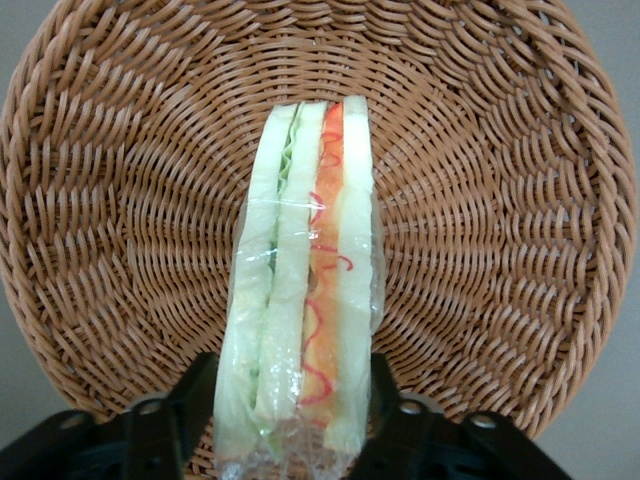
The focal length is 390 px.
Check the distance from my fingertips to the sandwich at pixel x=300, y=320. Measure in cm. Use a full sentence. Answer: The gap from the gripper tips to the sandwich at pixel x=300, y=320 is around 4.6 centimeters.
